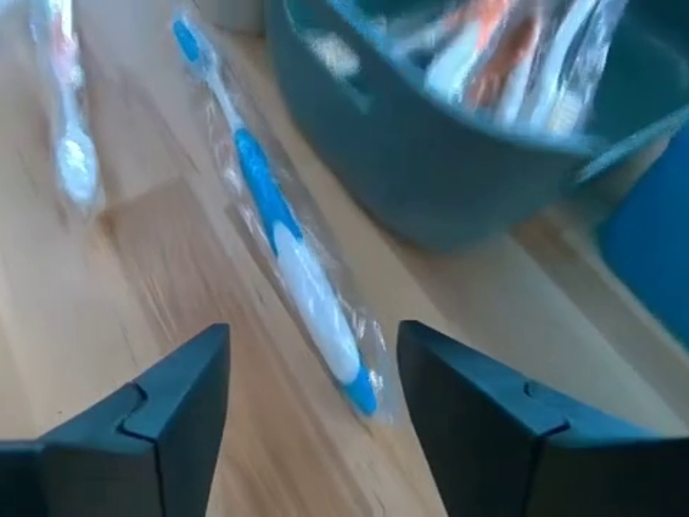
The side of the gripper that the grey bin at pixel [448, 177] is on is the right.
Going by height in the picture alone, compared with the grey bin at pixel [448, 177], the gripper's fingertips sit lower.
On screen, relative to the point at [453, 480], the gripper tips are higher.
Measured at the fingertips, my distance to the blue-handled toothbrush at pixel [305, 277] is 5 centimeters.
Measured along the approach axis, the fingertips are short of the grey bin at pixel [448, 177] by 3 centimeters.
